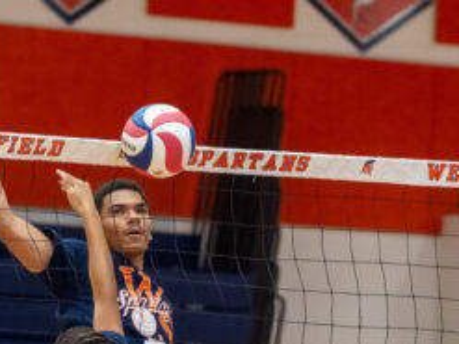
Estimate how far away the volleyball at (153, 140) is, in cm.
926.6
